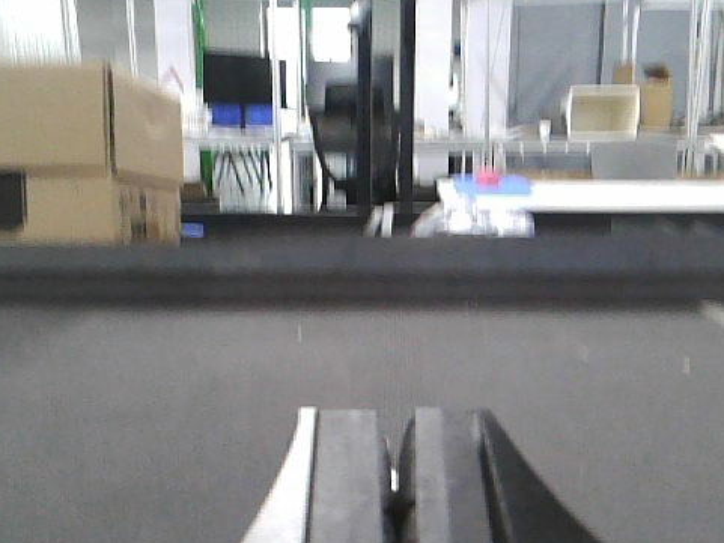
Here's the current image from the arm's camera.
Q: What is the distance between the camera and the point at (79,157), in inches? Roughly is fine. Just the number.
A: 37
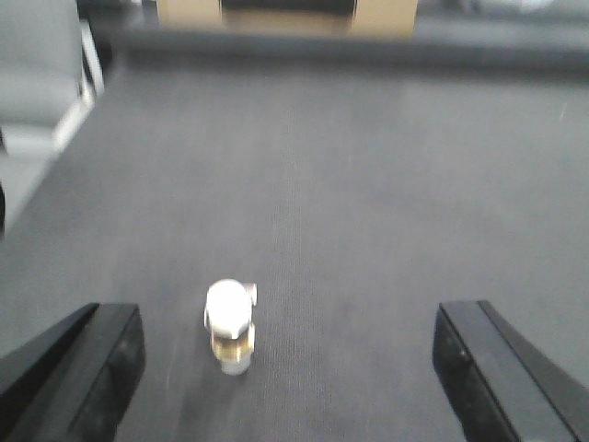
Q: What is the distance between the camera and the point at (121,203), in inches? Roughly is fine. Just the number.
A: 22
